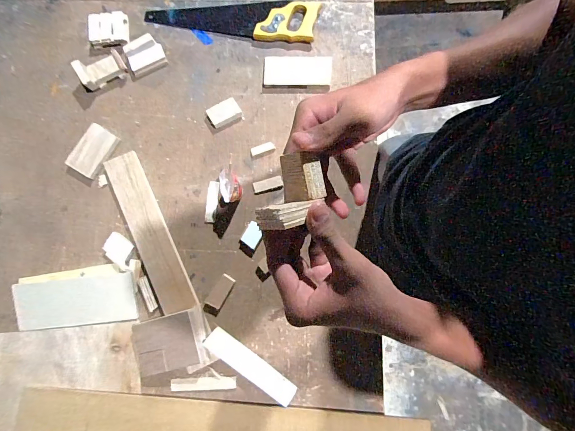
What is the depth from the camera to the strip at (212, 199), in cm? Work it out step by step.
Opposite edges: (214, 180), (209, 223)
Actual span parallel to the image plane ≈ 9.4 cm
Span in pixels = sqrt((214 - 209)^2 + (223 - 180)^2) = 43 px
Focal length ≈ 310 px
Depth = focal length * actual span / span in pixels = 310 * 9.4 / 43 = 67.8 cm
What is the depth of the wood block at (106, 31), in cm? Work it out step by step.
Opposite edges: (87, 28), (129, 28)
Actual span parallel to the image plane ≈ 9.8 cm
Span in pixels = 129 - 87 = 42 px
Depth = focal length * actual span / span in pixels = 310 * 9.8 / 42 = 72.3 cm
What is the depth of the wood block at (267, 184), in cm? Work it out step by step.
Opposite edges: (253, 188), (282, 181)
Actual span parallel to the image plane ≈ 6.7 cm
Span in pixels = sqrt((282 - 253)^2 + (188 - 181)^2) = 30 px
Depth = focal length * actual span / span in pixels = 310 * 6.7 / 30 = 69.2 cm
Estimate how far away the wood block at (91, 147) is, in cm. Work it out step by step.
Opposite edges: (106, 129), (77, 172)
Actual span parallel to the image plane ≈ 11.5 cm
Span in pixels = sqrt((106 - 77)^2 + (172 - 129)^2) = 52 px
Depth = focal length * actual span / span in pixels = 310 * 11.5 / 52 = 68.6 cm
